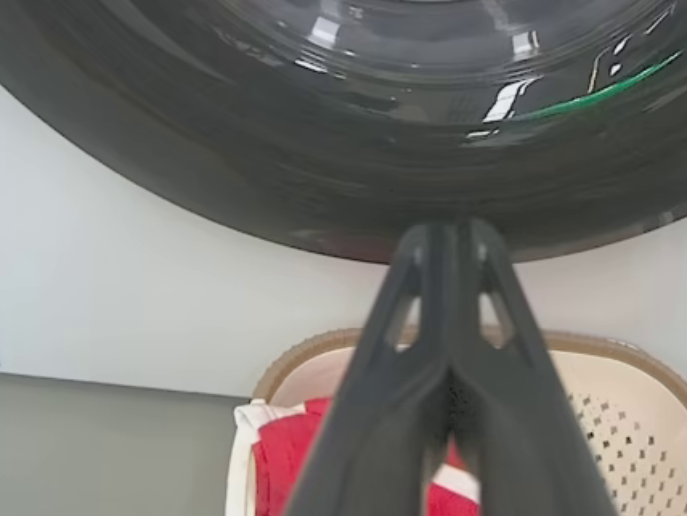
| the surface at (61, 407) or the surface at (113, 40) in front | the surface at (113, 40) |
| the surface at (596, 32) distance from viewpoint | 39.3 cm |
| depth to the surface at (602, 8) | 38.9 cm |
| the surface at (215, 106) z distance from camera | 40.5 cm |
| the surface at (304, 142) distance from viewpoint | 41.7 cm |
